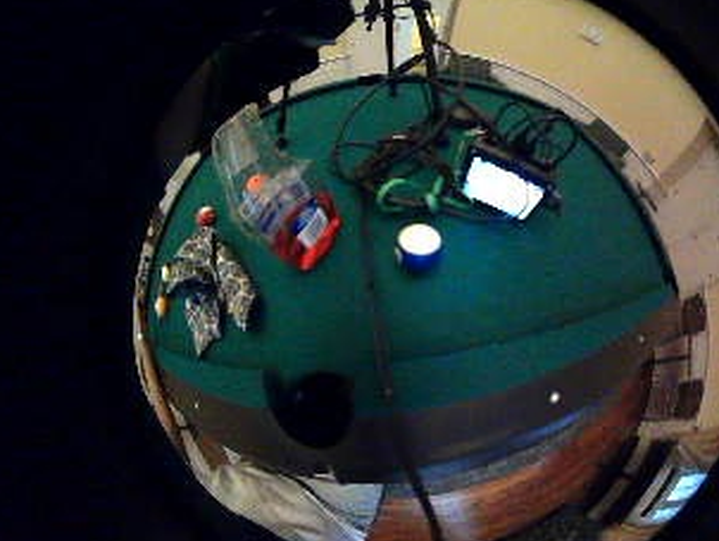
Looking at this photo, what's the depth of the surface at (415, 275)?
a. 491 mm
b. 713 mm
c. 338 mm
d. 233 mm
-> d. 233 mm
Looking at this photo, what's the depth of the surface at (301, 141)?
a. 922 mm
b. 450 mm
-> b. 450 mm
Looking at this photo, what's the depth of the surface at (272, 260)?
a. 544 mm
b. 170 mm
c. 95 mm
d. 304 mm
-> d. 304 mm
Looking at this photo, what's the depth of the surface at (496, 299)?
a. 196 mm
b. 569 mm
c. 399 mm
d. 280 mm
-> a. 196 mm
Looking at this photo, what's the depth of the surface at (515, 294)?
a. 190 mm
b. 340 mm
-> a. 190 mm
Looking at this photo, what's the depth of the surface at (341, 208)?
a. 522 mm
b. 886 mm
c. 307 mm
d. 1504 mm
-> c. 307 mm
